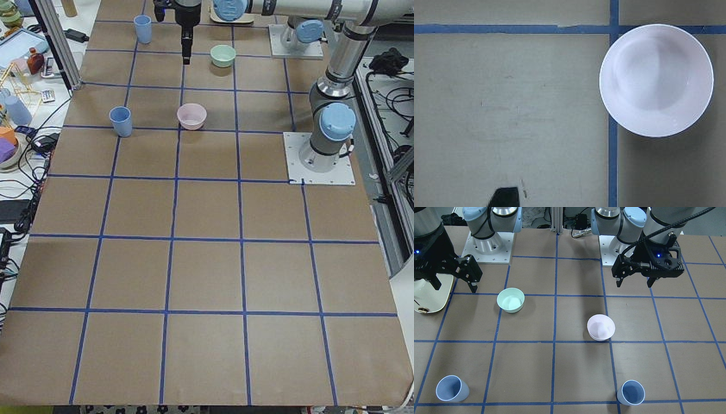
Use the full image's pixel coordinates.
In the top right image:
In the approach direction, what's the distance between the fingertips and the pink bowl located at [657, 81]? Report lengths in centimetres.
32.3 centimetres
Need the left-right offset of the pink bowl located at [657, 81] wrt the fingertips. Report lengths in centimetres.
right: 3.5 centimetres
